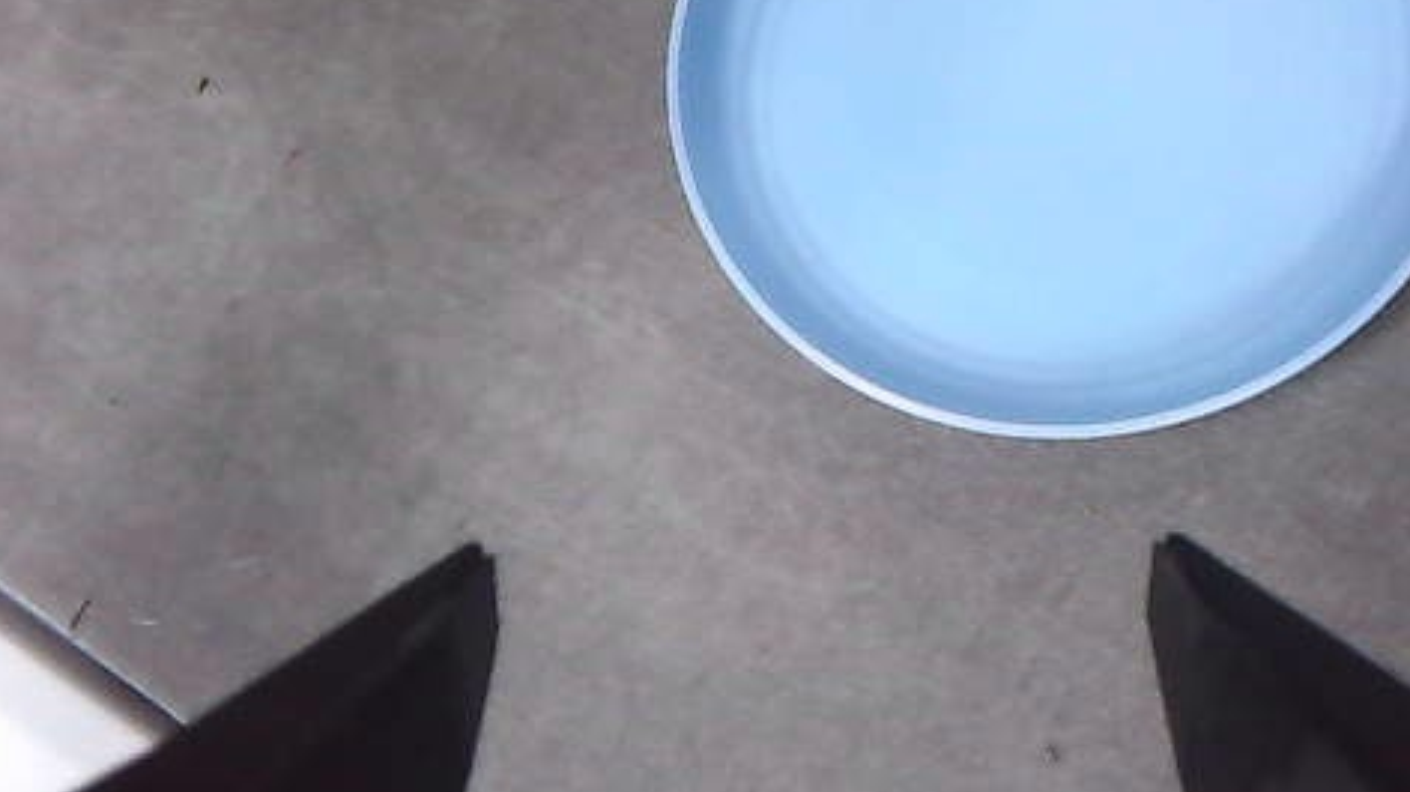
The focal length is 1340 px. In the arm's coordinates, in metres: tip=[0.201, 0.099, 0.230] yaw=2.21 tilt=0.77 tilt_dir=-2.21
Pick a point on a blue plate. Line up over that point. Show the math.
Blue plate: at (1079, 88)
Where the gripper would land: (1060, 702)
Error right in the image ≈ 0.015 m
Error up in the image ≈ 0.151 m
Image right, in the arm's axes = (cos(yaw), sin(yaw)) = (cos(2.21), sin(2.21)) = (-0.597, 0.803)
Image up, in the arm's axes = (-sin(yaw), cos(yaw)) = (-0.803, -0.597)
Move = error right * image right + error up * image up = 0.015 * (-0.597, 0.803) + 0.151 * (-0.803, -0.597) = (-0.130, -0.078) m
Target = tip + move = (0.201, 0.099) + (-0.130, -0.078) = (0.071, 0.021) m
Length of the move = sqrt((-0.130)^2 + (-0.078)^2) = 0.152 m
Lined up before moving (within 0.02 m)? 0.152 >= 0.02, so no
